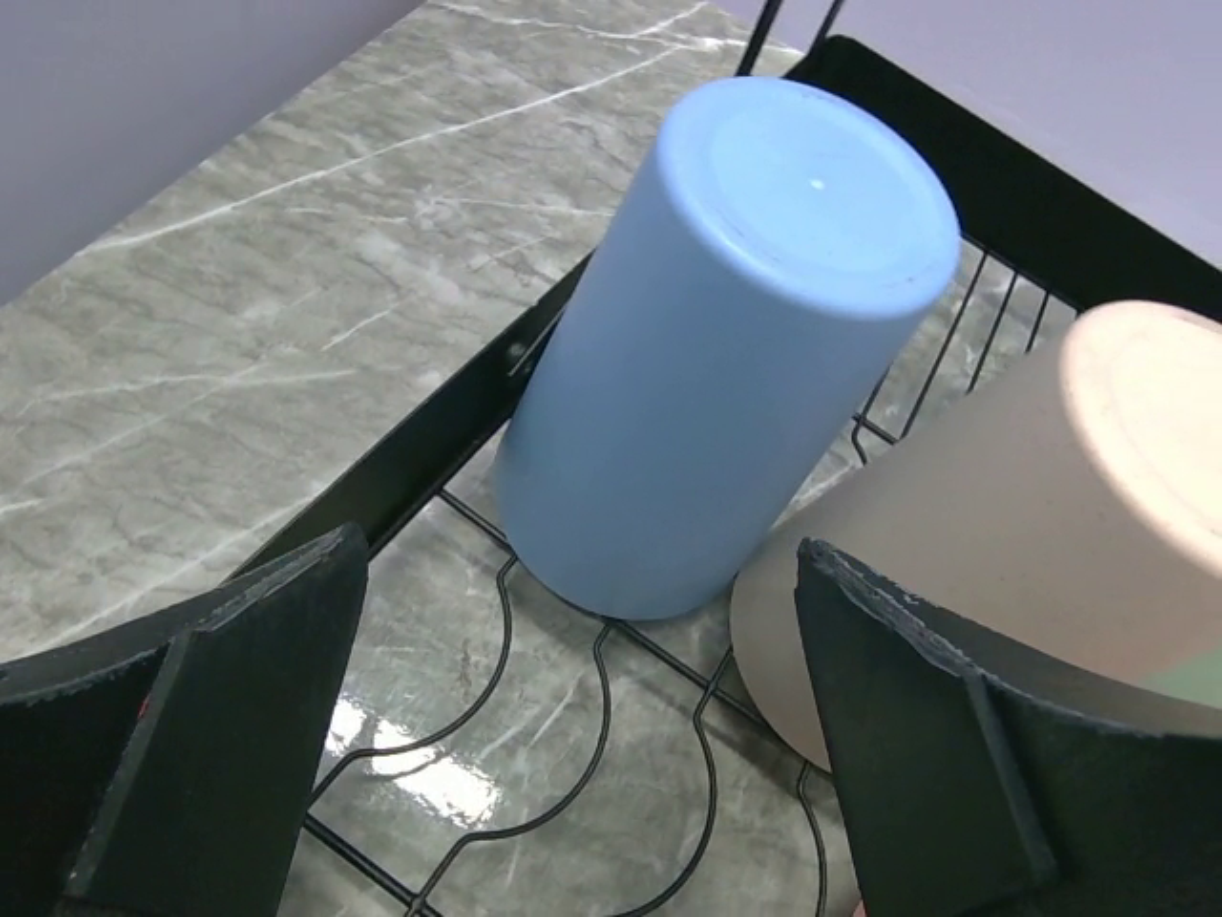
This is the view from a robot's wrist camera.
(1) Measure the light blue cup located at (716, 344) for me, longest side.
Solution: 5.6 inches
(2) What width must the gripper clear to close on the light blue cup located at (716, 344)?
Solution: 2.4 inches
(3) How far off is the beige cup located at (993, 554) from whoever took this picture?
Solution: 5.5 inches
